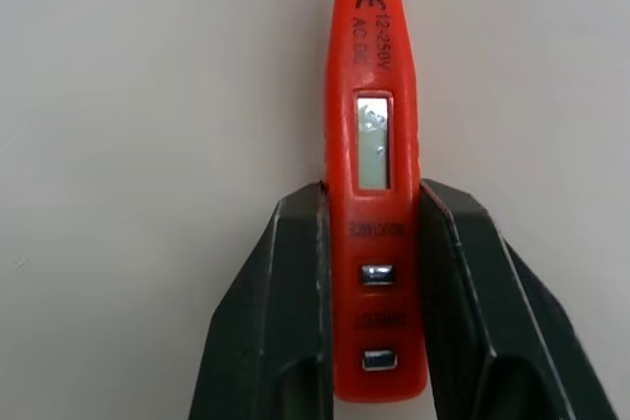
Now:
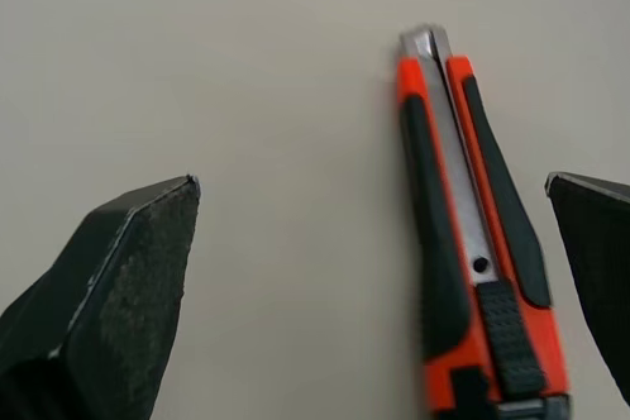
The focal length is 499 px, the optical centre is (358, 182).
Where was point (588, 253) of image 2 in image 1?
on the gripper
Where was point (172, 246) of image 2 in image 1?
on the gripper
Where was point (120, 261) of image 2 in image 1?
on the gripper
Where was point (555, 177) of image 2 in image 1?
on the gripper
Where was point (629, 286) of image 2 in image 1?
on the gripper
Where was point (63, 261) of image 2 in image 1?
on the gripper
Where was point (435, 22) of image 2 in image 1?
out of view
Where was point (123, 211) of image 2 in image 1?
on the gripper
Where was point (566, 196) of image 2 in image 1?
on the gripper
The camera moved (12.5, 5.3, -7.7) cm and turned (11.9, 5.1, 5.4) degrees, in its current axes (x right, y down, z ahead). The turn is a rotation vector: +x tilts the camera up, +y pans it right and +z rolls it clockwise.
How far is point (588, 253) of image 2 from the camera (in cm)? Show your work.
In image 1: it moves with the camera, so can't triangulate
Depth: about 8.6 cm
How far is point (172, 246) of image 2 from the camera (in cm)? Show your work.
In image 1: it moves with the camera, so can't triangulate
Depth: about 8.4 cm
